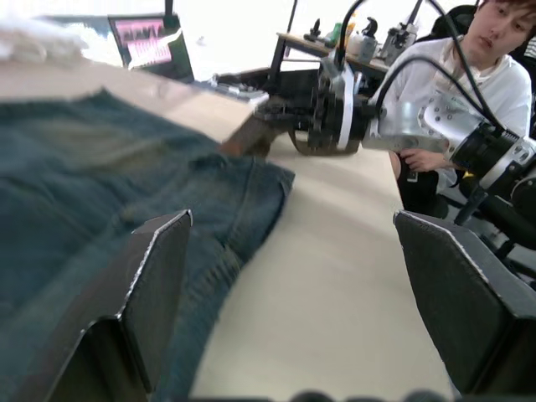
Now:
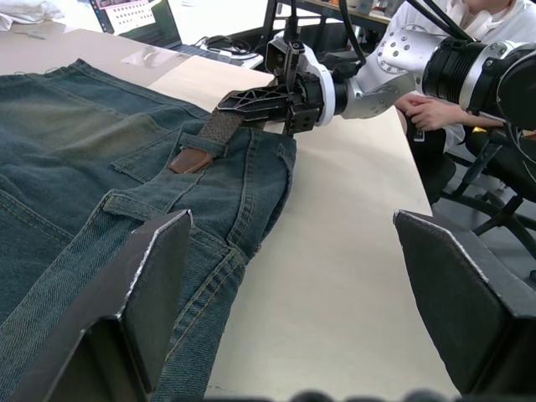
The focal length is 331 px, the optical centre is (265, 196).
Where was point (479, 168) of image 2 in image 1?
[470, 210]
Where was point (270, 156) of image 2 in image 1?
[268, 181]
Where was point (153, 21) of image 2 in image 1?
[169, 56]
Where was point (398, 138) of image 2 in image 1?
[387, 176]
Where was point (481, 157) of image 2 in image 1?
[471, 199]
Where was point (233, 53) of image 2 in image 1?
[241, 90]
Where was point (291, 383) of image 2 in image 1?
[275, 370]
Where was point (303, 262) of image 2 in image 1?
[292, 273]
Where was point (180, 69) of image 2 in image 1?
[192, 101]
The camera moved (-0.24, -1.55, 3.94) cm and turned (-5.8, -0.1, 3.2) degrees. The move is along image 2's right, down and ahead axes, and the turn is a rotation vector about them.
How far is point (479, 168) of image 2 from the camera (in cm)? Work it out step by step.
Same point in image 1: (470, 210)
Lens distortion: small
With the camera's turn undone = (470, 210) rotated by (5.8, 0.1, -3.2) degrees = (471, 165)
Parallax in x = 471 − 479 = -8 px, too small to triangulate
Depth by eye ≈ 110.1 cm
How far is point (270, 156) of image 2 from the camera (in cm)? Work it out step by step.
Same point in image 1: (268, 181)
Lens distortion: small
With the camera's turn undone = (268, 181) rotated by (5.8, 0.1, -3.2) degrees = (267, 147)
Parallax in y = 147 − 156 = -9 px, too small to triangulate
Depth by eye ≈ 34.7 cm
